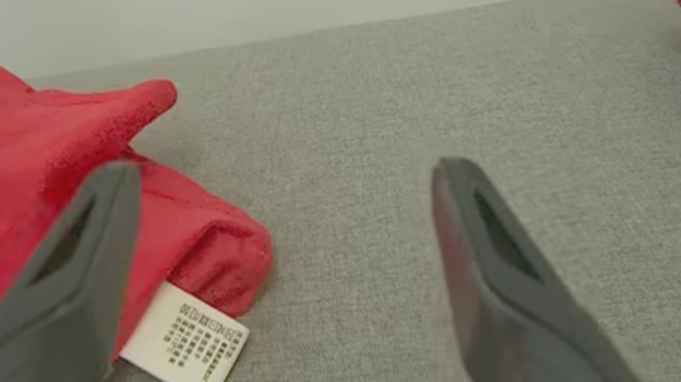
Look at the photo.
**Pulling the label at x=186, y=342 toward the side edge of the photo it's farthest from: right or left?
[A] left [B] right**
B

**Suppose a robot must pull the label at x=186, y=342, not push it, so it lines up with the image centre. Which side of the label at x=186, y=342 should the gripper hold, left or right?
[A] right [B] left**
A

